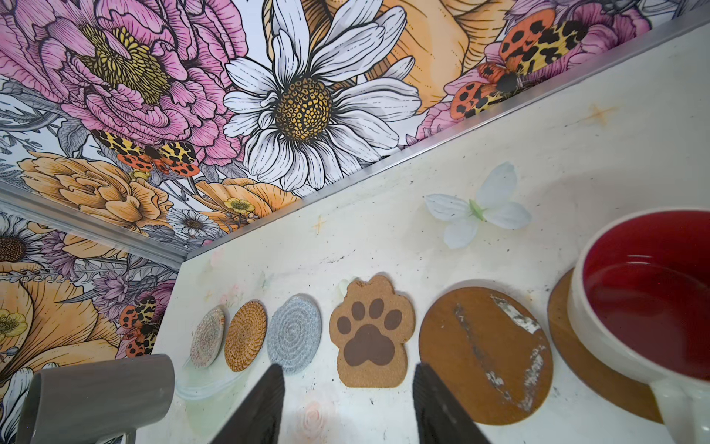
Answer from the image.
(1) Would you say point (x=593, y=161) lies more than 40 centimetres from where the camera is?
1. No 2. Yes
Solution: 1.
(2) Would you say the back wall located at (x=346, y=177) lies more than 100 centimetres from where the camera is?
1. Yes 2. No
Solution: 2.
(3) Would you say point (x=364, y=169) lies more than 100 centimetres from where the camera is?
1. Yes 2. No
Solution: 2.
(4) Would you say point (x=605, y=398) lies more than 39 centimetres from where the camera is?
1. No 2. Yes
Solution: 1.
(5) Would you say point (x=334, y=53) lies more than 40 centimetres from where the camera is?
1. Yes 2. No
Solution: 2.
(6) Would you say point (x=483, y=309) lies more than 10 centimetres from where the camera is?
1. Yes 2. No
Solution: 1.
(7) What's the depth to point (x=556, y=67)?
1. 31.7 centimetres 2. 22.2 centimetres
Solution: 1.
